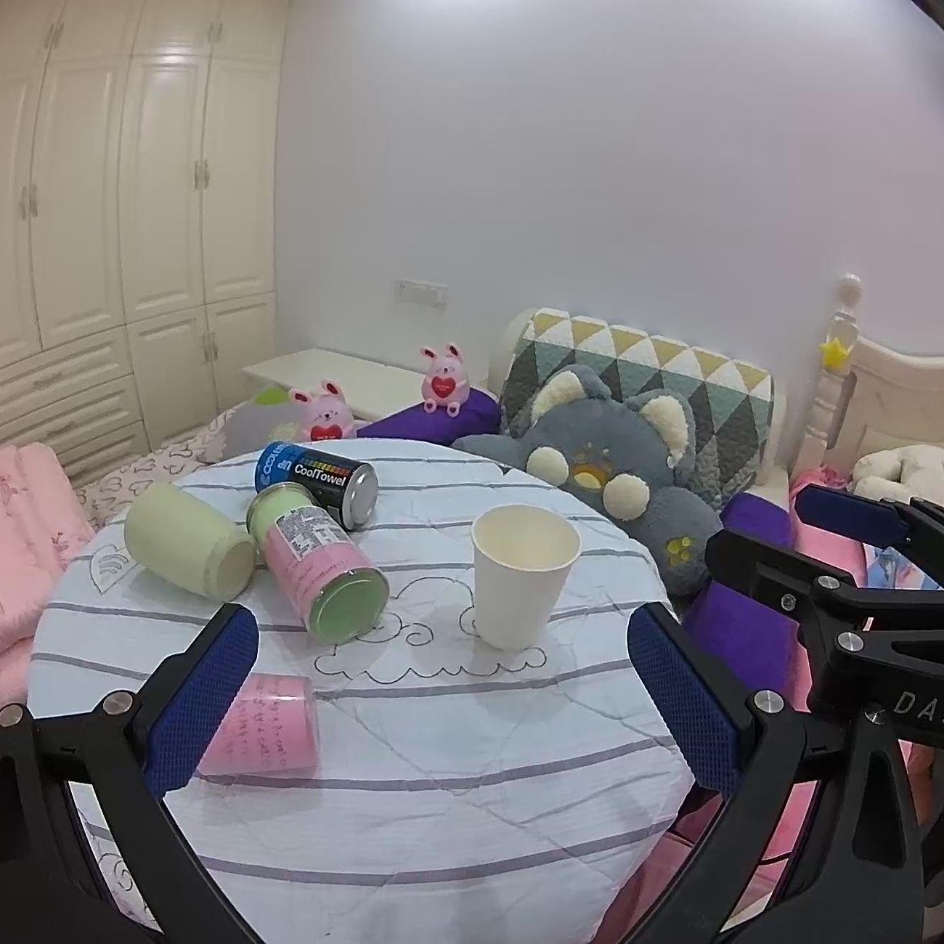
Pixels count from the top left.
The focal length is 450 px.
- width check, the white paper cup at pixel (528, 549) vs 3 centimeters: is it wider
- yes
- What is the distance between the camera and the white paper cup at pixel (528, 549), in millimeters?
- around 318 millimeters
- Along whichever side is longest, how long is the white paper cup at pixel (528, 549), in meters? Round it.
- around 0.10 meters
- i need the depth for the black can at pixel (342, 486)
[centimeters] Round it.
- around 39 centimeters
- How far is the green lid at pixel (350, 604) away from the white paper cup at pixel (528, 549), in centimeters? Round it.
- around 13 centimeters
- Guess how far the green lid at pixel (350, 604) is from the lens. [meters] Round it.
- around 0.29 meters
